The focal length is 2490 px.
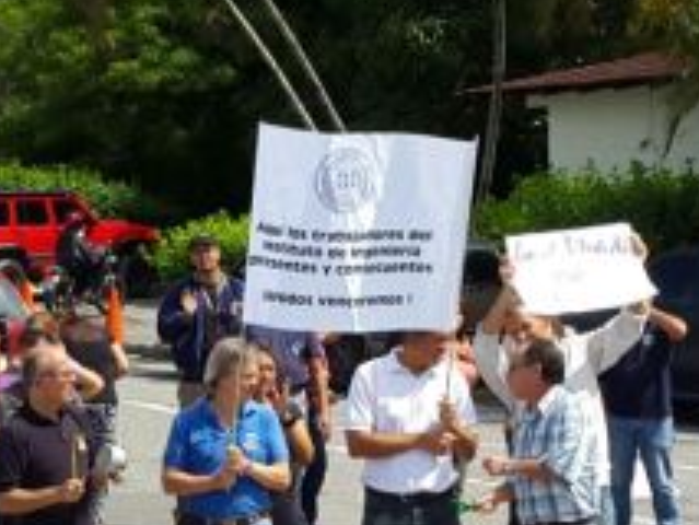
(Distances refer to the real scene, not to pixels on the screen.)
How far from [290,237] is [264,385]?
660 mm

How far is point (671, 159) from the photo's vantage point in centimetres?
3394

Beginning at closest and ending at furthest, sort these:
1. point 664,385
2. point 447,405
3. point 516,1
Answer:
point 447,405, point 664,385, point 516,1

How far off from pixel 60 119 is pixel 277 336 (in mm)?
35969

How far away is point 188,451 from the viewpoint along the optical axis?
33.6 feet

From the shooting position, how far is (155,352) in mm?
32164

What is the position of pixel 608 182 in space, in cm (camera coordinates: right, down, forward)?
(327, -101, 3199)

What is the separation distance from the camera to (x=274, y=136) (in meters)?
10.5

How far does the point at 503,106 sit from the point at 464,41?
1492 millimetres

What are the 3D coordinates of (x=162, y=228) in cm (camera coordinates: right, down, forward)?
(-350, -65, 4663)

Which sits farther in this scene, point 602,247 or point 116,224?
point 116,224

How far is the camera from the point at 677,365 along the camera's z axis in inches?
942

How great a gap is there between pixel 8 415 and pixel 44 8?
127 ft

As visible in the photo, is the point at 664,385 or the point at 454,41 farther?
the point at 454,41

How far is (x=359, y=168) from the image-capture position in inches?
416

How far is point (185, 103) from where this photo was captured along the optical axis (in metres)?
47.6

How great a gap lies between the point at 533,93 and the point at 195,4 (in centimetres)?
1129

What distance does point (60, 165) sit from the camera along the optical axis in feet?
161

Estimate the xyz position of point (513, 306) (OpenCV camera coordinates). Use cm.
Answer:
(74, 20, 1129)

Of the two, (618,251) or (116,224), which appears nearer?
(618,251)

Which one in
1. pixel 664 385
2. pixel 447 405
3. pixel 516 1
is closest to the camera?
pixel 447 405

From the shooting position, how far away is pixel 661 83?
33.4m

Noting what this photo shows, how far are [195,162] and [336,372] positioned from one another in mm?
24263
